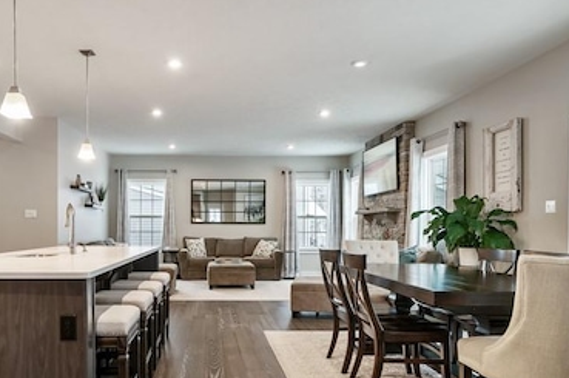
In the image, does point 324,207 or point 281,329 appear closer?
point 281,329

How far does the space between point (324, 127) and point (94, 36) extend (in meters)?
4.42

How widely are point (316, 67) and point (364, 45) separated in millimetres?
615

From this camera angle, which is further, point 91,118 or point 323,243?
point 323,243

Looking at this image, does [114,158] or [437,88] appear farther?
[114,158]

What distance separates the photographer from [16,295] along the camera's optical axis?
5.79 feet

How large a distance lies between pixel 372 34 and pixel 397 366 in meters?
2.66

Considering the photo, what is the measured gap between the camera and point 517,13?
3.75 meters

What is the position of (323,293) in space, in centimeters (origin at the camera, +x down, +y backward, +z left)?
(125, -539, -43)

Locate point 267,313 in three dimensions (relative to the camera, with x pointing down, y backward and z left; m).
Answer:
(1.56, -5.53, 0.23)

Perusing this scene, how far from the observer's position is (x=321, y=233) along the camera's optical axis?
1044cm

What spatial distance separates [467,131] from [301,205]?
16.3 ft

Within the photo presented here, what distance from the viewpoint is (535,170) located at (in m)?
4.67

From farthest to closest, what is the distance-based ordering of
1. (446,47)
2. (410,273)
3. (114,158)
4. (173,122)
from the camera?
(114,158) → (173,122) → (446,47) → (410,273)

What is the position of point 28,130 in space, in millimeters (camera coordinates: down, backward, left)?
(-853, -6136, 3698)

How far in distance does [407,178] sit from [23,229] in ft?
18.5

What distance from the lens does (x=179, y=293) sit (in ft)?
22.7

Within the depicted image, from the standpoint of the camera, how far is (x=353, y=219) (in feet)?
33.1

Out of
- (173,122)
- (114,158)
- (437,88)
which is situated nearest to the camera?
(437,88)

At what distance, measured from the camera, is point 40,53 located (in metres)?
3.97

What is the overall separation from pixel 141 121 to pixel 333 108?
9.19ft

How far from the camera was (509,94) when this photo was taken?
514 cm

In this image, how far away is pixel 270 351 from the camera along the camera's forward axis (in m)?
3.80
